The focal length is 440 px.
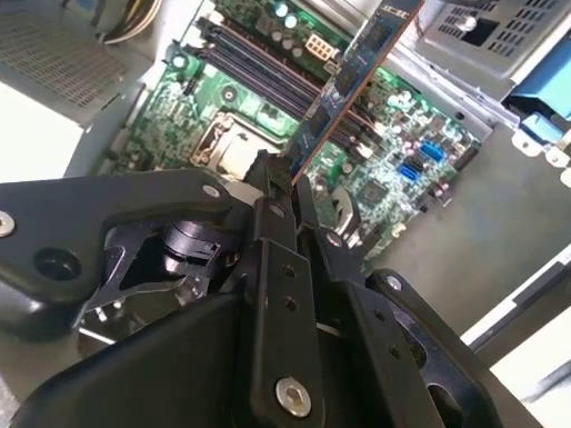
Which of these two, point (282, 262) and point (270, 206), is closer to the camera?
point (282, 262)

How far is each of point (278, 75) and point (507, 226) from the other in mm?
192

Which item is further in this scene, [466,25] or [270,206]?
[466,25]

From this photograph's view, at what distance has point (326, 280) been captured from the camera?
108mm

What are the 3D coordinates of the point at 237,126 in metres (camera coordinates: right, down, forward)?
(-0.038, -0.069, 0.342)

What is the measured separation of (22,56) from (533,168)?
1.062 ft

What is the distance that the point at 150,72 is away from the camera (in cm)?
32.9

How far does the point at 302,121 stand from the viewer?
164 mm

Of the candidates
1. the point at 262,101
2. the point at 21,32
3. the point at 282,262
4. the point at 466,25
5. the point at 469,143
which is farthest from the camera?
the point at 469,143

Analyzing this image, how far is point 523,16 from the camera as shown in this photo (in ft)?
0.742

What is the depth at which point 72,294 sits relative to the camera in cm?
6.4

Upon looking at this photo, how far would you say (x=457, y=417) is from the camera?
92 mm

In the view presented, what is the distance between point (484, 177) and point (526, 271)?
0.096m

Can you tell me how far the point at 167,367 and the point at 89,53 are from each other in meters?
0.262

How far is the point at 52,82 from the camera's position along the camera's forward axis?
212 mm

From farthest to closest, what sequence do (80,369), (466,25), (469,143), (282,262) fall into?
(469,143)
(466,25)
(282,262)
(80,369)

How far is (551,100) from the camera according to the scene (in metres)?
0.199

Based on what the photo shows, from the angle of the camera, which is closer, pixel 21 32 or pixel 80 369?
pixel 80 369

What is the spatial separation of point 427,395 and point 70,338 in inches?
2.34

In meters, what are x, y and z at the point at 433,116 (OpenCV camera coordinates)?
(0.117, -0.078, 0.350)

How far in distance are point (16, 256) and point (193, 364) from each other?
3.1 centimetres

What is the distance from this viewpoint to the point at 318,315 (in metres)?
0.104

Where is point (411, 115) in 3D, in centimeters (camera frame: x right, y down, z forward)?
(9.9, -7.8, 34.8)
